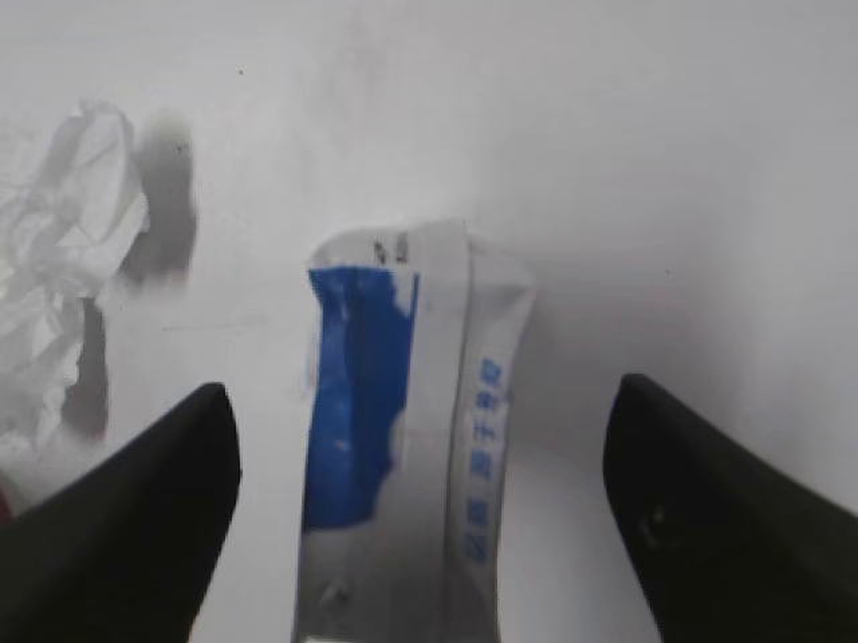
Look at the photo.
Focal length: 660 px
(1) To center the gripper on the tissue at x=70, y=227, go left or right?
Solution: That's left.
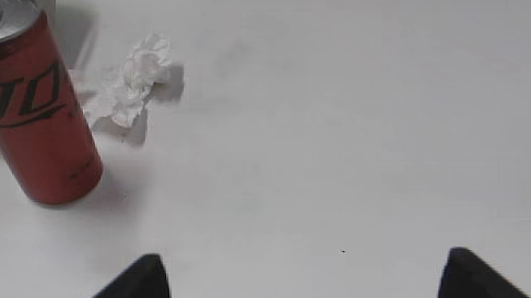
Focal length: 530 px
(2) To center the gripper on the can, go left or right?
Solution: That's left.
